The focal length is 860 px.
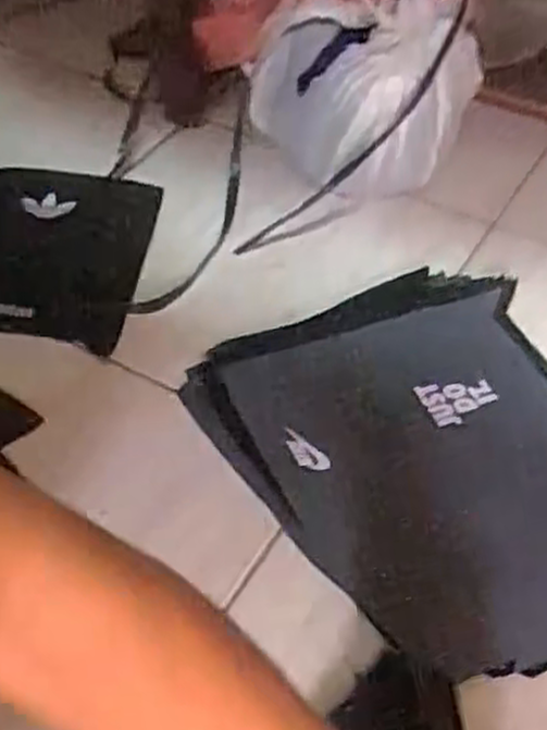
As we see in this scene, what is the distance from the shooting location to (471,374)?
0.783 meters

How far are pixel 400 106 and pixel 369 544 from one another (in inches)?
17.51

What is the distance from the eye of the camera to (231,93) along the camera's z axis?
1.112 meters

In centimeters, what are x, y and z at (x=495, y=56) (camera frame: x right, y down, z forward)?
(24.7, -33.5, 103.9)

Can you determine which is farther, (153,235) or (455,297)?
(153,235)

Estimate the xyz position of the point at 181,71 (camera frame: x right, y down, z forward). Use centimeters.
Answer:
(-11.0, -33.6, 109.3)

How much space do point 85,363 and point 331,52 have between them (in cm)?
40.6

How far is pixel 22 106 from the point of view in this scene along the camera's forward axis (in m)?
1.068

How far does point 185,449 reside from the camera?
0.710 metres

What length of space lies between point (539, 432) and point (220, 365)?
0.291m

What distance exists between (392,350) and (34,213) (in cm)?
43.3

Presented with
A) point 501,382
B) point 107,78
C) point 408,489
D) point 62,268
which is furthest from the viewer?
point 107,78

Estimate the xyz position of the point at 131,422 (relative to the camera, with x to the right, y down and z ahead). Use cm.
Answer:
(-12.0, 5.1, 72.2)

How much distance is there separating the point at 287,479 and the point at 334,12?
1.629 ft

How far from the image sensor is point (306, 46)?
0.942 m

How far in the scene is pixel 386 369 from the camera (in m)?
0.783

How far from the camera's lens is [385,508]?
0.703 m

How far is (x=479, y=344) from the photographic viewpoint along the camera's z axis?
812mm

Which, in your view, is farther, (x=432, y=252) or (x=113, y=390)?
(x=432, y=252)

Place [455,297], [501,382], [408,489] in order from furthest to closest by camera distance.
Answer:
[455,297], [501,382], [408,489]

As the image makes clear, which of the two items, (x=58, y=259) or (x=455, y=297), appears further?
(x=58, y=259)

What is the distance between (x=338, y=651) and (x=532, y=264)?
47.4 cm

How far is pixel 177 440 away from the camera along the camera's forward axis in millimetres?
715
